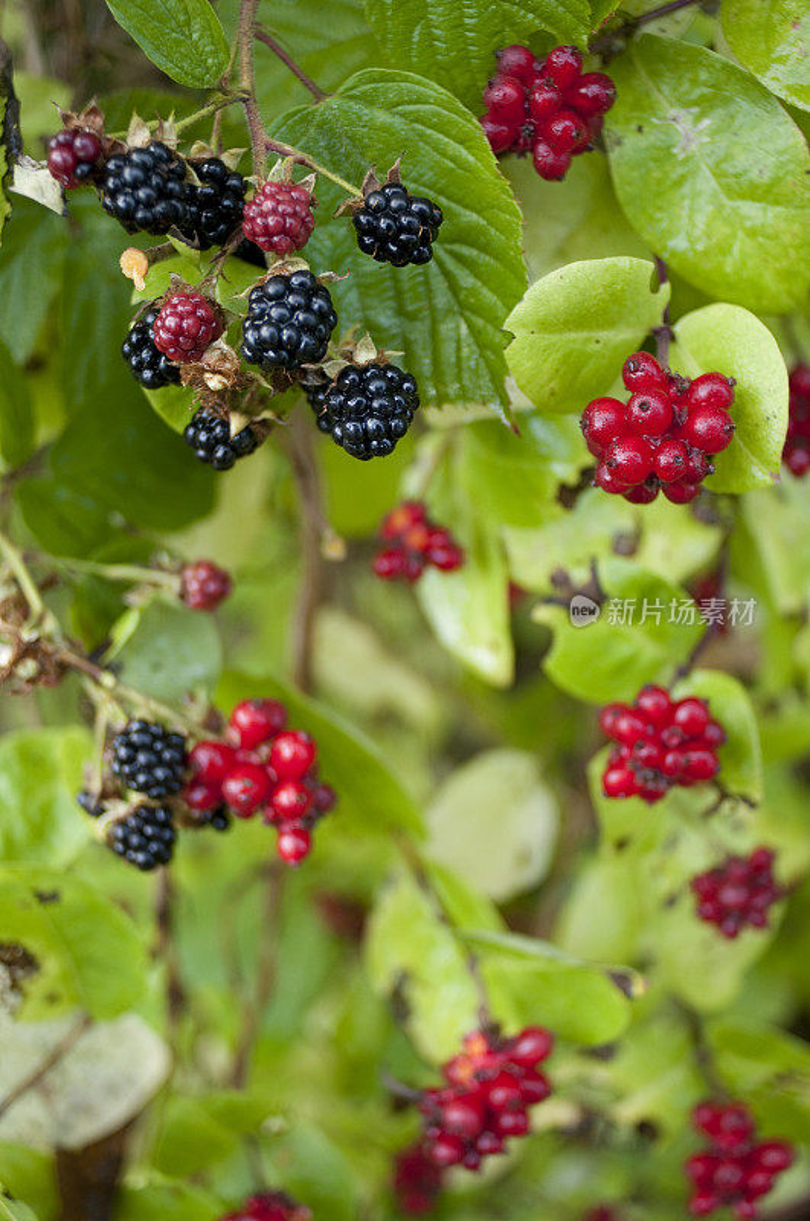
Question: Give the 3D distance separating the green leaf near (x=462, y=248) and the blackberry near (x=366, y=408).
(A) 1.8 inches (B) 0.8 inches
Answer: A

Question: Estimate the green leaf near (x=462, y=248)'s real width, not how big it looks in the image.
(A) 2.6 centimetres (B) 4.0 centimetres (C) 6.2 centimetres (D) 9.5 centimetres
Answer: B

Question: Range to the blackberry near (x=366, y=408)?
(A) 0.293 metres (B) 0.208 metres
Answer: A

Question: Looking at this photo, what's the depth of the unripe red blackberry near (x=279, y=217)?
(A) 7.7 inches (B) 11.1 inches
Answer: B

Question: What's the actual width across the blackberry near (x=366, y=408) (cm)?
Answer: 1.7 centimetres

